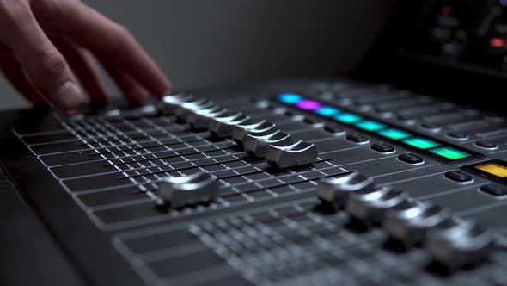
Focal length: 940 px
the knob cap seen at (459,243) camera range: 30.4 cm
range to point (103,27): 53.9 cm
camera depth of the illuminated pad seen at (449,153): 41.7 cm
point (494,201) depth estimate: 35.9 cm
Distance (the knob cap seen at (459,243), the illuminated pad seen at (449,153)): 11.8 cm
